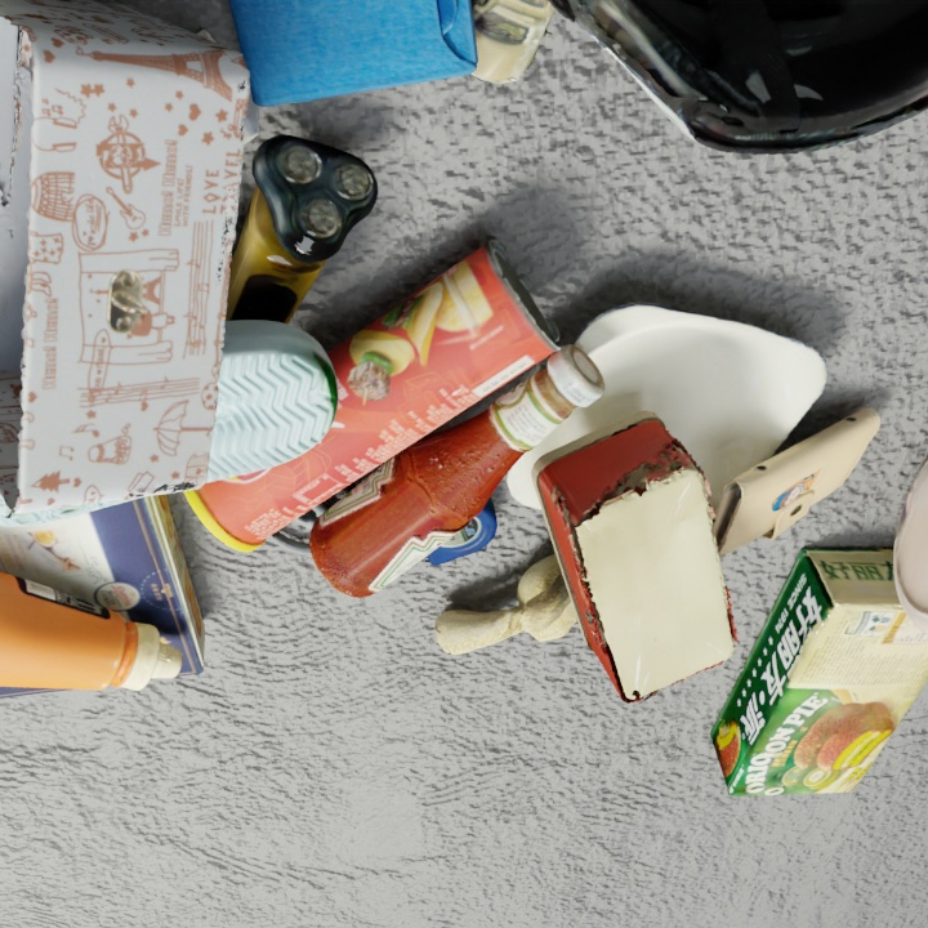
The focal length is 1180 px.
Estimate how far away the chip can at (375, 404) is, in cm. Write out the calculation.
Edge pixels: (196, 514), (528, 292)
Actual size across the view ≈ 21.8 cm
Size in pixels = √((528 - 196)² + (514 - 292)²) = 399 px
Depth = focal length × actual size / size in pixels = 1180 × 21.8 / 399 = 64.5 cm
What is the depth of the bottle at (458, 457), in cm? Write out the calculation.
Edge pixels: (318, 569), (603, 379)
Actual size across the view ≈ 19.8 cm
Size in pixels = √((603 - 318)² + (569 - 379)²) = 343 px
Depth = focal length × actual size / size in pixels = 1180 × 19.8 / 343 = 68.1 cm
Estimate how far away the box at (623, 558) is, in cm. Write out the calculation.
Edge pixels: (600, 435), (687, 678)
Actual size across the view ≈ 15.3 cm
Size in pixels = √((687 - 600)² + (678 - 435)²) = 258 px
Depth = focal length × actual size / size in pixels = 1180 × 15.3 / 258 = 70.0 cm
